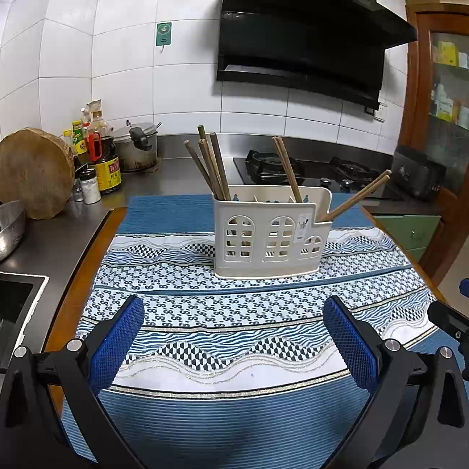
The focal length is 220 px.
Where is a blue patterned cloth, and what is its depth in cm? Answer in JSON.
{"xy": [233, 375], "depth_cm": 23.9}
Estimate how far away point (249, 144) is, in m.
1.042
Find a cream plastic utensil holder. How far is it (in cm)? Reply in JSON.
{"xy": [266, 234], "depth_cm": 32.7}
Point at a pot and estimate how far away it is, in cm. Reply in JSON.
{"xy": [135, 141], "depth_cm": 72.4}
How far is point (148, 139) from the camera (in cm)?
80.4
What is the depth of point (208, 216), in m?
0.533
